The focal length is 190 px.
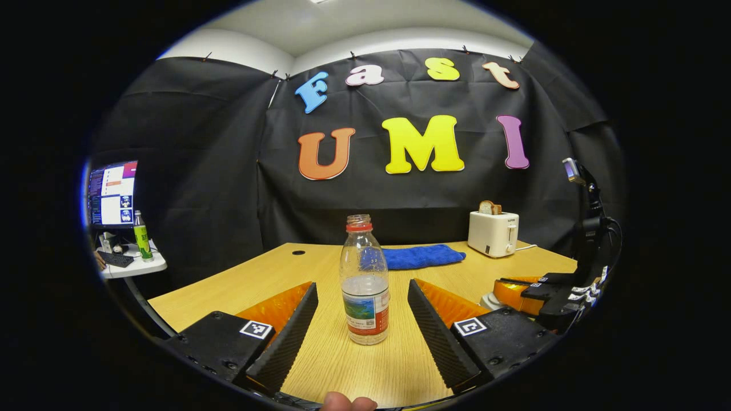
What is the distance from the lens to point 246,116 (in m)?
0.716

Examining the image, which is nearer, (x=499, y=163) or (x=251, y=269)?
(x=251, y=269)

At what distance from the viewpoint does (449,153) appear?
0.651 m

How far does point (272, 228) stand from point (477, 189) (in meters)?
0.950

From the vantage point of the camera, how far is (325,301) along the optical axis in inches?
12.23

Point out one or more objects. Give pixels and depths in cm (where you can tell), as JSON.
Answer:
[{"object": "clear water bottle", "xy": [364, 268]}, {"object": "wooden table", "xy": [240, 285], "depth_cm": 33.0}, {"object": "monitor", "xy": [111, 194]}, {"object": "teapot", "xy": [488, 301], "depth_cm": 17.5}, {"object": "green bottle", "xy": [140, 235]}]

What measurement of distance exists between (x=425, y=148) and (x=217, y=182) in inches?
36.18

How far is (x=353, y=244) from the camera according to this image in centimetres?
18.1

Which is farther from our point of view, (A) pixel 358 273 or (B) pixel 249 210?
(B) pixel 249 210

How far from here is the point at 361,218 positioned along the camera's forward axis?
0.609 ft

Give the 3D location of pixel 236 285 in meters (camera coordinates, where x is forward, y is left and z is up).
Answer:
(0.329, 0.315, -0.211)

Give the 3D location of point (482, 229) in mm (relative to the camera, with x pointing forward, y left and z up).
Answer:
(501, -385, -74)

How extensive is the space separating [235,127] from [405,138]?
0.845m

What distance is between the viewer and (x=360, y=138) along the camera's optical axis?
0.725m

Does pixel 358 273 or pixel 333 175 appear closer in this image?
pixel 358 273

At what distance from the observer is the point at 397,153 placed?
0.688m

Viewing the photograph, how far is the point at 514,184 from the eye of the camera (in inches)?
23.76

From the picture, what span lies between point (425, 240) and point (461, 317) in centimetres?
65.4
